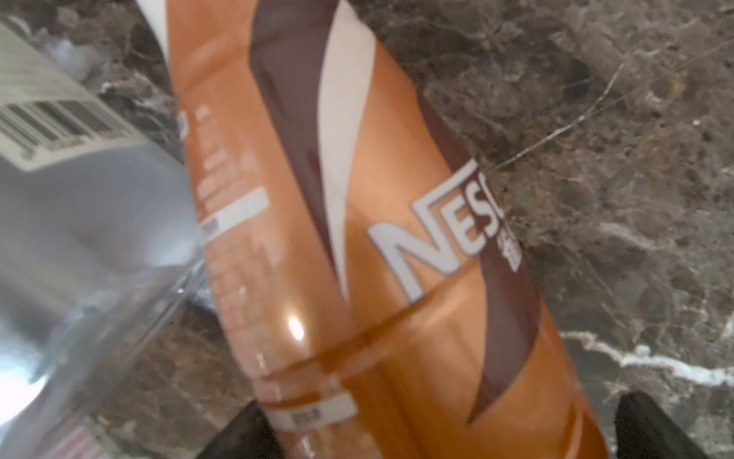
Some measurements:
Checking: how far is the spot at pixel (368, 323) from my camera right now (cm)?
6.6 cm
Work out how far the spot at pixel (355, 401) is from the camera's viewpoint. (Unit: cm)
6.8 cm
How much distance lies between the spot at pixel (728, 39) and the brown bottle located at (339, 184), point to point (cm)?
11.0 cm
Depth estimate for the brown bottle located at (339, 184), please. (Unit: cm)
6.8 cm
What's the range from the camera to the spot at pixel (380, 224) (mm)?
67 mm
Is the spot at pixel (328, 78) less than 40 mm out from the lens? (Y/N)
N
